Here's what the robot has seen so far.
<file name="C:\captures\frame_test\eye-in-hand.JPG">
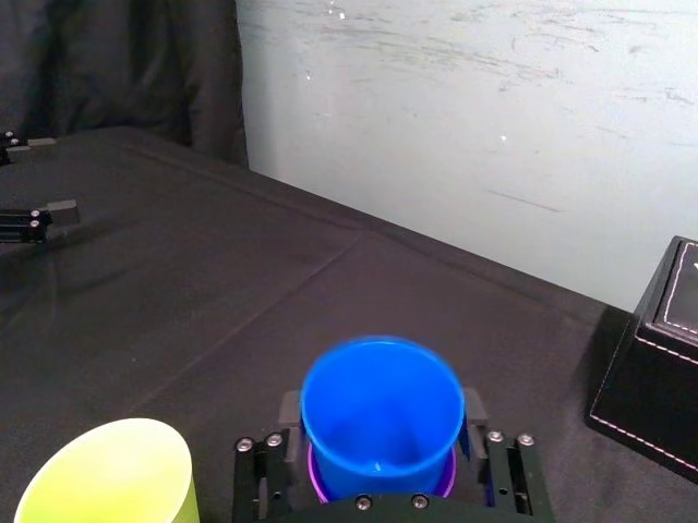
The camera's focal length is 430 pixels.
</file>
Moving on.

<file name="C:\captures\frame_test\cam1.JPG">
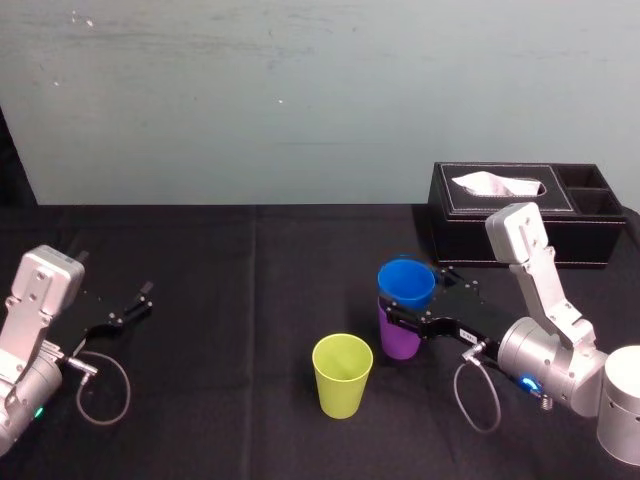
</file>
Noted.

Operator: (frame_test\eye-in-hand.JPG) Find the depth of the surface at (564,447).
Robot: 11.0 inches
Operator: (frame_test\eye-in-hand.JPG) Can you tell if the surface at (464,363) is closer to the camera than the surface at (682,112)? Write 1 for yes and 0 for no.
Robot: 1
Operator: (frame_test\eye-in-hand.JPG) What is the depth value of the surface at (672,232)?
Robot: 22.2 inches
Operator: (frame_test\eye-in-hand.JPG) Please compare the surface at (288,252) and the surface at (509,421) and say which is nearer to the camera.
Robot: the surface at (509,421)
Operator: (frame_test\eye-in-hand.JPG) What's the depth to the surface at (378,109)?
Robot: 30.0 inches
